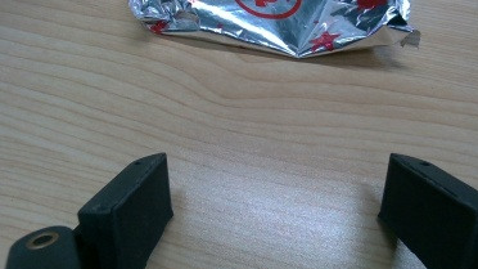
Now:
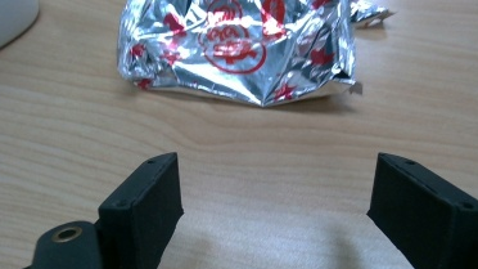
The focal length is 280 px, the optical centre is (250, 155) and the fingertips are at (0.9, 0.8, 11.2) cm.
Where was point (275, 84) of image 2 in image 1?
[313, 32]
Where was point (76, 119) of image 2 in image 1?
[80, 65]
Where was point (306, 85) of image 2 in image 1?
[352, 33]
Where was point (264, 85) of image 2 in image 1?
[299, 33]
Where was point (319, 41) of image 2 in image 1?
out of view
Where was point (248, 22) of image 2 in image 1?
out of view
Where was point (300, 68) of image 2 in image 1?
[344, 14]
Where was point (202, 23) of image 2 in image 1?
out of view
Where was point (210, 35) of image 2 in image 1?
out of view
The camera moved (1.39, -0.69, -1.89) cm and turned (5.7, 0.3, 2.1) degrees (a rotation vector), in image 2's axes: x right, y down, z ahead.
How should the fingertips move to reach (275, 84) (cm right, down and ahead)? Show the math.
Same point in image 1: (313, 32)
Lens distortion: small
Without the rotation = (313, 32) rotated by (-5.7, -0.3, -2.1) degrees = (305, 62)
Parallax in x = 305 - 275 = 30 px
Pixels from centre = 305 - 250 = 55 px
Depth = (focal length * move right - pixels from centre * move ahead) / parallax = (280 * 1.39 - 55 * (-1.89)) / 30 = (389.2 - (-103.95)) / 30 = 493.15 / 30 = 16.4 cm
Right of the camera = (x - centre x) * depth / focal length = (275 - 250) * 16.4 / 280 = 1.5 cm
Down from the camera = (y - centre y) * depth / focal length = (84 - 155) * 16.4 / 280 = -4.2 cm
From the fingertips = (right, down, depth) - fingertips = (1.5, -4.2, 16.4) - (0.9, 0.8, 11.2) = (0.6, -5.0, 5.2) cm
Would the fingertips close on that exact spot? no
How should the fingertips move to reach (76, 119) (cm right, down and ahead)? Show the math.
Same point in image 1: (80, 65)
Lens distortion: small
Without the rotation = (80, 65) rotated by (-5.7, -0.3, -2.1) degrees = (80, 101)
Parallax in y = 101 - 119 = -18 px
Pixels from centre = 101 - 155 = -54 px
Depth = (focal length * move down - pixels from centre * move ahead) / parallax = (280 * (-0.69) - (-54) * (-1.89)) / (-18) = (-193.2 - 102.06) / (-18) = -295.26 / (-18) = 16.4 cm
Right of the camera = (x - centre x) * depth / focal length = (76 - 250) * 16.4 / 280 = -10.2 cm
Down from the camera = (y - centre y) * depth / focal length = (119 - 155) * 16.4 / 280 = -2.1 cm
From the fingertips = (right, down, depth) - fingertips = (-10.2, -2.1, 16.4) - (0.9, 0.8, 11.2) = (-11.1, -2.9, 5.2) cm
Would the fingertips close on that exact spot? no
